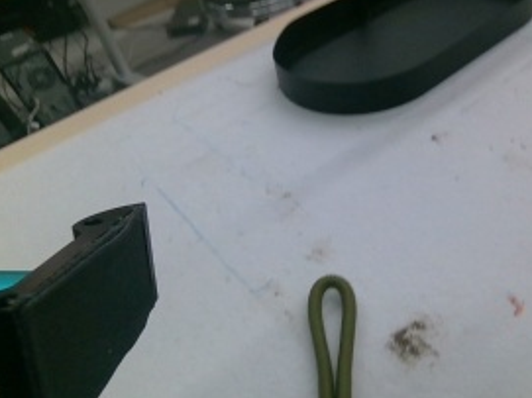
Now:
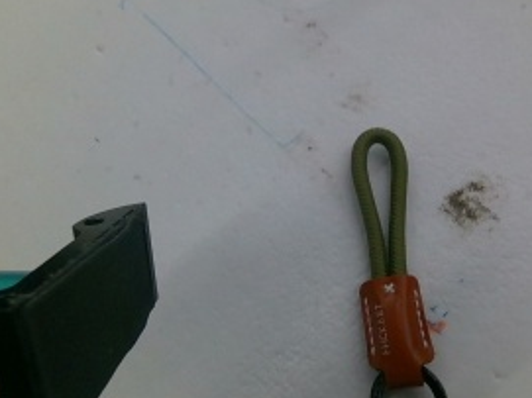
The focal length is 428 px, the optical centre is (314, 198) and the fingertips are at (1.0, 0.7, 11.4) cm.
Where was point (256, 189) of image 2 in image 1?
[226, 329]
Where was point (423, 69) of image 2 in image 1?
[375, 228]
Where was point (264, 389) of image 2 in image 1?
out of view
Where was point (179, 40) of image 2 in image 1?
[182, 208]
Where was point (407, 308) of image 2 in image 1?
out of view
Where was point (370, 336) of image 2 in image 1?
out of view
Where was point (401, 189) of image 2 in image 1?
[350, 327]
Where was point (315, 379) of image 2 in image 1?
out of view
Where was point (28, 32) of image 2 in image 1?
[66, 203]
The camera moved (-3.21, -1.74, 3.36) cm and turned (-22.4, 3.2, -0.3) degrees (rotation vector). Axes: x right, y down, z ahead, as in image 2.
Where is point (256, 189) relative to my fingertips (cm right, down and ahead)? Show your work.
Same point in image 1: (226, 329)
Lens distortion: small
With the camera's turn undone = (226, 329) rotated by (22.4, -3.2, 0.3) degrees = (204, 158)
Parallax in x = 204 - 256 = -52 px
Pixels from centre = 204 - 314 = -110 px
Depth = (focal length * move right - pixels from centre * move ahead) / parallax = (428 * (-3.21) - (-110) * 3.36) / (-52) = (-1373.88 - (-369.6)) / (-52) = -1004.28 / (-52) = 19.3 cm
Right of the camera = (x - centre x) * depth / focal length = (256 - 314) * 19.3 / 428 = -2.6 cm
Down from the camera = (y - centre y) * depth / focal length = (189 - 198) * 19.3 / 428 = -0.4 cm
From the fingertips = (right, down, depth) - fingertips = (-2.6, -0.4, 19.3) - (1.0, 0.7, 11.4) = (-3.6, -1.1, 7.9) cm
Between the fingers? no
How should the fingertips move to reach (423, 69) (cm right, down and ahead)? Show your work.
Same point in image 1: (375, 228)
Lens distortion: small
With the camera's turn undone = (375, 228) rotated by (22.4, -3.2, 0.3) degrees = (353, 56)
Parallax in x = 353 - 423 = -70 px
Pixels from centre = 353 - 314 = 39 px
Depth = (focal length * move right - pixels from centre * move ahead) / parallax = (428 * (-3.21) - 39 * 3.36) / (-70) = (-1373.88 - 131.04) / (-70) = -1504.92 / (-70) = 21.5 cm
Right of the camera = (x - centre x) * depth / focal length = (423 - 314) * 21.5 / 428 = 5.5 cm
Down from the camera = (y - centre y) * depth / focal length = (69 - 198) * 21.5 / 428 = -6.5 cm
From the fingertips = (right, down, depth) - fingertips = (5.5, -6.5, 21.5) - (1.0, 0.7, 11.4) = (4.5, -7.2, 10.1) cm
Between the fingers? no
